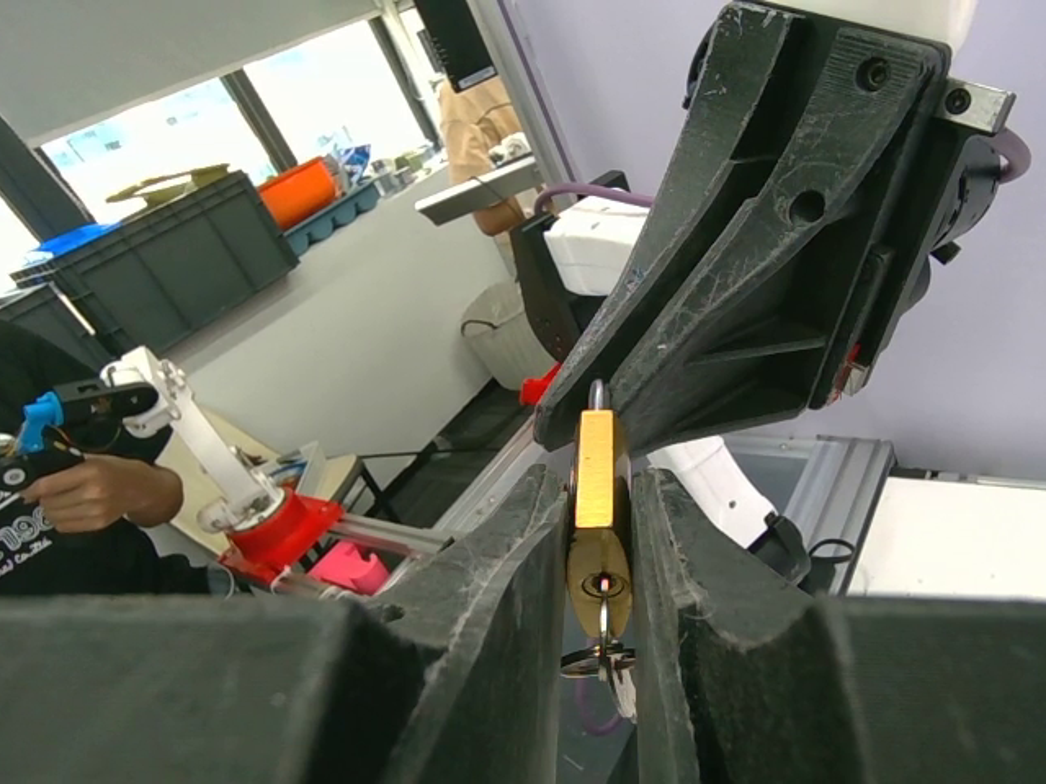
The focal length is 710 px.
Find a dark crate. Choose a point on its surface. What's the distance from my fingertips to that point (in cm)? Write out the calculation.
Where the fingertips would meet: pixel (602, 475), depth ~ 14.9 cm
Dark crate: pixel (198, 253), depth ~ 196.8 cm
Ahead = object depth - fingertip depth = 196.8 - 14.9 = 181.9 cm
Right of the fingertips ~ -116.6 cm
Down from the fingertips ~ -39.7 cm
Distance = sqrt(ahead**2 + right**2 + down**2) = sqrt(181.9**2 + (-116.6)**2 + (-39.7)**2) = 219.7 cm
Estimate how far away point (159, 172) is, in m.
2.262
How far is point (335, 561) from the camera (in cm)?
101.4
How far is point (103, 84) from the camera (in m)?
2.066
